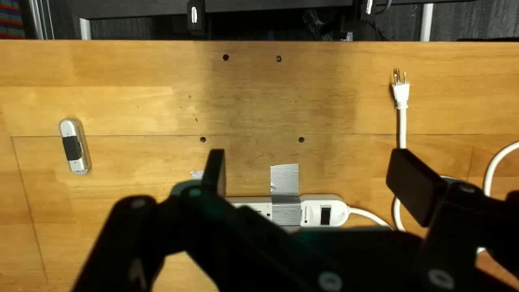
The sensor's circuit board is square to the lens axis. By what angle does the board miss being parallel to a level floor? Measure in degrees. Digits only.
13
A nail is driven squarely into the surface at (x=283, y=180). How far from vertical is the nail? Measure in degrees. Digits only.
1
